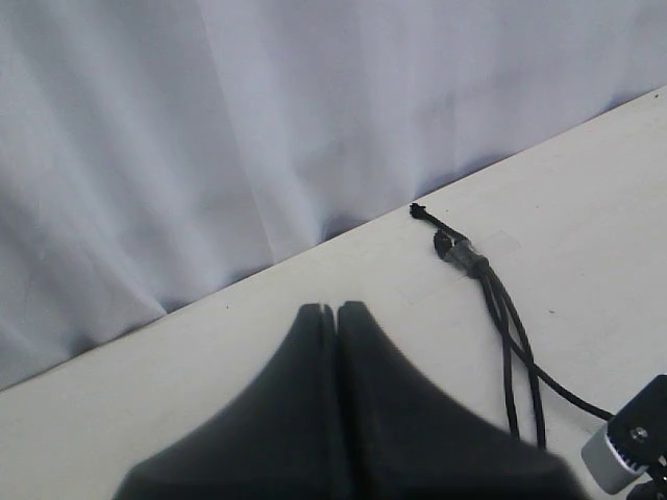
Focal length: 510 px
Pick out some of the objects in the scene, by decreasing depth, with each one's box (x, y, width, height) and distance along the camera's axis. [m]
1. black cable: [487, 267, 59, 182], 0.511 m
2. black cable: [479, 277, 41, 162], 0.488 m
3. white curtain: [0, 0, 667, 388], 0.460 m

